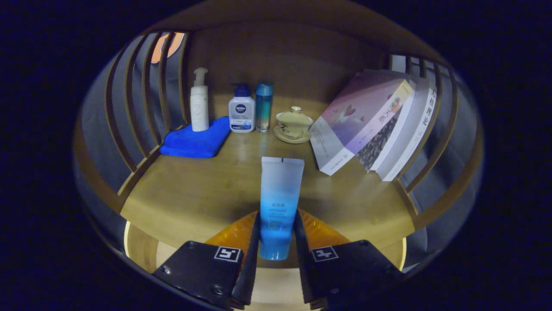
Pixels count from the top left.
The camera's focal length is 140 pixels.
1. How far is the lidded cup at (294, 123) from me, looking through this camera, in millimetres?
273 mm
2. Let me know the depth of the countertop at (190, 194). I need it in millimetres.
167 mm
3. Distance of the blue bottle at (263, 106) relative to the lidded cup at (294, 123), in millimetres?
91 mm
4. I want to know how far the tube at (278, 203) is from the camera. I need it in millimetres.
116 mm
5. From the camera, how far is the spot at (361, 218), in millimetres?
163 mm
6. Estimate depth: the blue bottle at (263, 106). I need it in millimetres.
297 mm
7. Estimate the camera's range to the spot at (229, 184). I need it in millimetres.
197 mm
